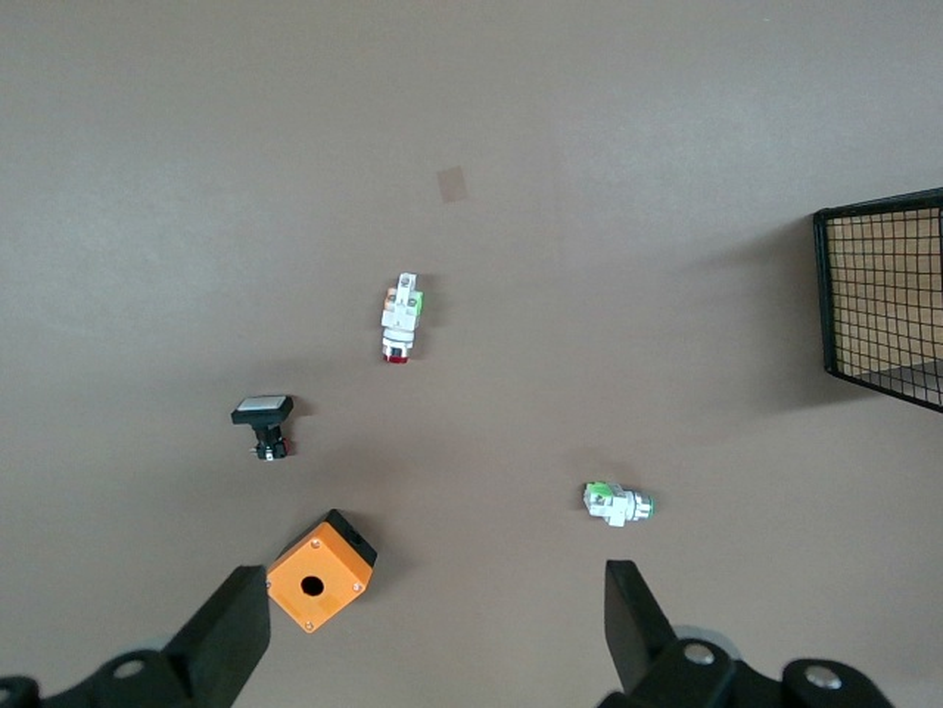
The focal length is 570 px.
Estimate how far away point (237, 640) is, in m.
0.131
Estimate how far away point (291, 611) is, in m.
0.533
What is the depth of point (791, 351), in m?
0.549
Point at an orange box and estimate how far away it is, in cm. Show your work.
Pixel: (321, 571)
Opposite edges: (294, 543), (349, 602)
Apparent size = √((349 − 294)² + (602 − 543)²) = 81 px
Real size ≈ 7.6 cm
Distance from the camera = focal length × real size / apparent size = 570 × 7.6 / 81 = 53.5 cm
